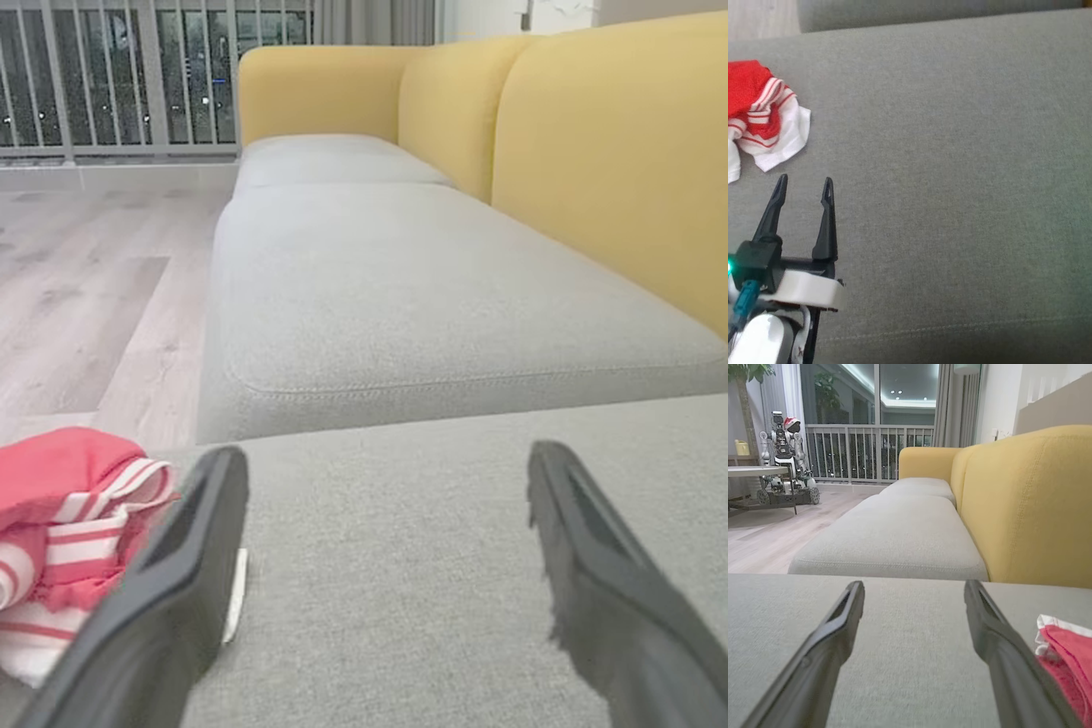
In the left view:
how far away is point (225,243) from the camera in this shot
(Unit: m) 1.200 metres
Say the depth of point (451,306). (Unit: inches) 29.7 inches
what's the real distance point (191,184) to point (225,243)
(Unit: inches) 98.3 inches
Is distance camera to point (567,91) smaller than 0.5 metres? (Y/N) N
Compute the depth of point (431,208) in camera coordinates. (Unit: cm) 122.3 centimetres
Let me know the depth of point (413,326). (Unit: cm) 71.6 centimetres
